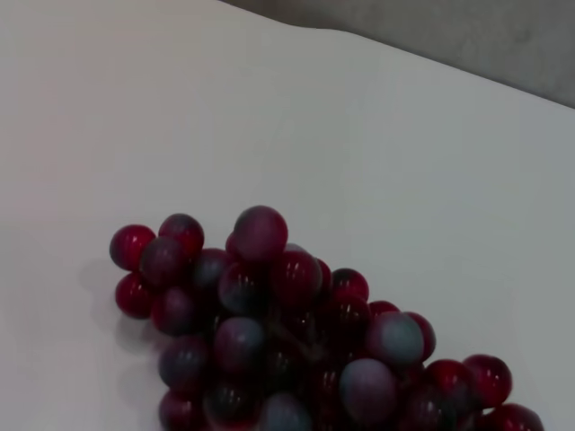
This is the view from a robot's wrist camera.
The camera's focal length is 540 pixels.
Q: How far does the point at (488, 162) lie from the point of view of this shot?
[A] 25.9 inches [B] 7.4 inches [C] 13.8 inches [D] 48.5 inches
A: C
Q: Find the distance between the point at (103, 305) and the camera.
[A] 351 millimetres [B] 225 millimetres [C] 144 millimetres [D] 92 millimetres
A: B
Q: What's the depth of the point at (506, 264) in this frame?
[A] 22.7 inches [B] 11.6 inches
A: B
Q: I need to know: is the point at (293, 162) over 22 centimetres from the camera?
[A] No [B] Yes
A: B
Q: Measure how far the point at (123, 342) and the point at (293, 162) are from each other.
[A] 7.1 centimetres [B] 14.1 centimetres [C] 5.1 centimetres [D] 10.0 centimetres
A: B
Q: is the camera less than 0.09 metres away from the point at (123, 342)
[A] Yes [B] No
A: B
